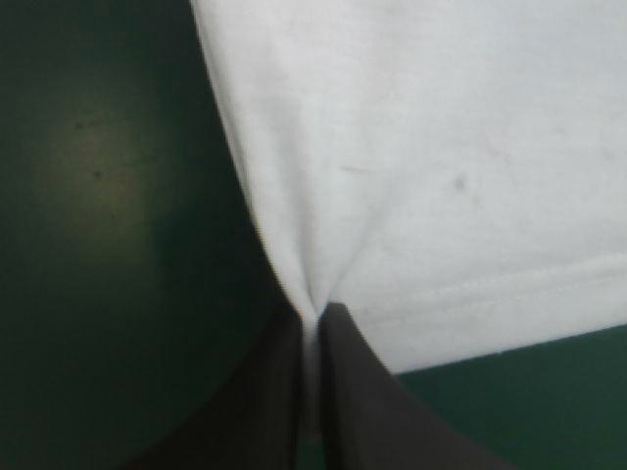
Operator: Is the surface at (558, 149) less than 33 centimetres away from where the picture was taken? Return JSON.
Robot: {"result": true}
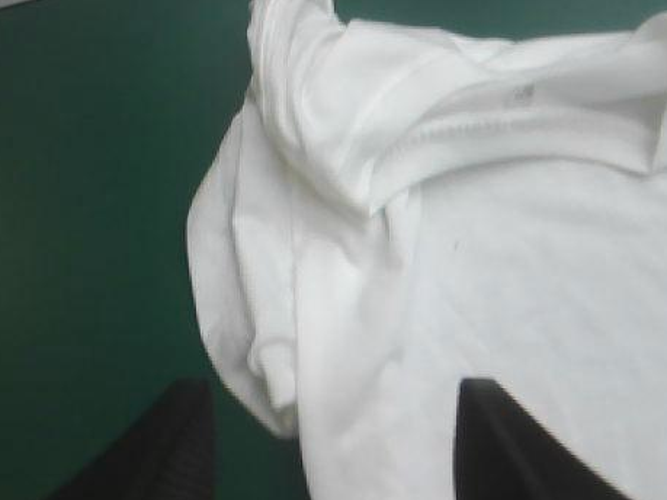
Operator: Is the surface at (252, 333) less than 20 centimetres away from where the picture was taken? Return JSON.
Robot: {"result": false}
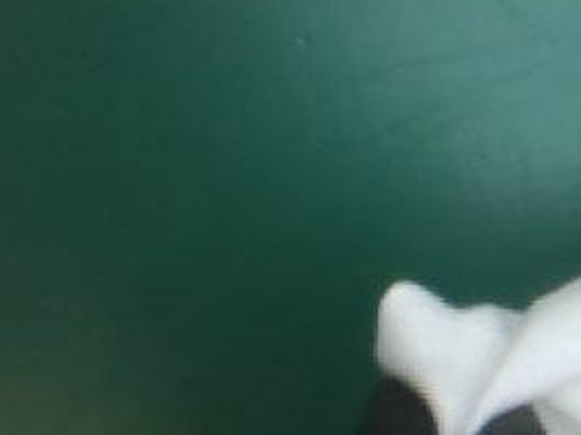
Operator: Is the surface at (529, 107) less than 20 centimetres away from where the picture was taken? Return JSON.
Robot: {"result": false}
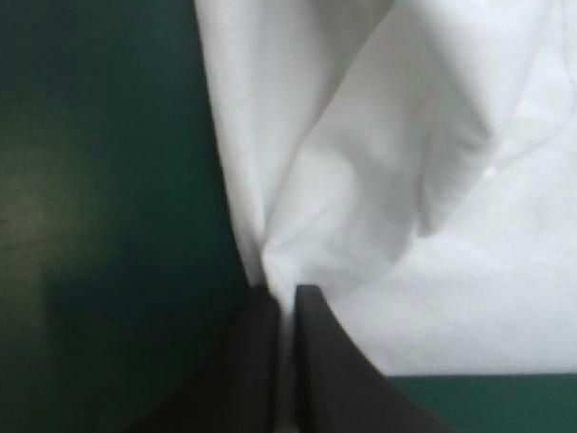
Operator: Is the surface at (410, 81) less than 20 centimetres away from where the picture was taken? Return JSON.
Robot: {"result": true}
